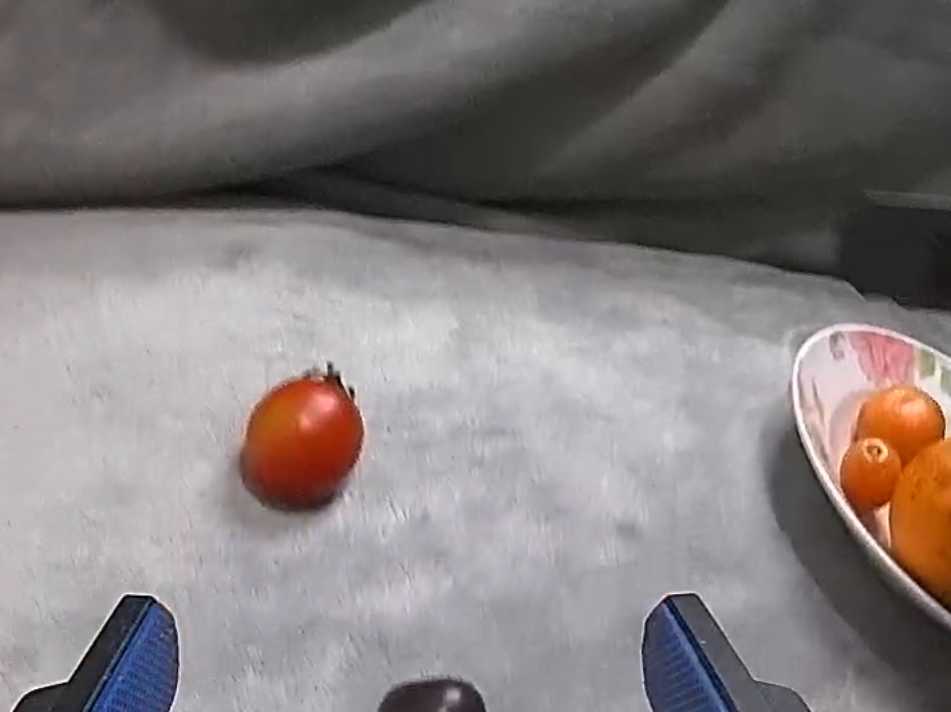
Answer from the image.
Question: If you swept your gaze across the photo from one side edge to the other, which edge, left or right, should you start from to reach the cherry tomato at [300, 439] as late as possible?
Answer: right

Question: The cherry tomato at [300, 439] would linger in the frame longest under a pan in which direction, left or right?
Answer: left

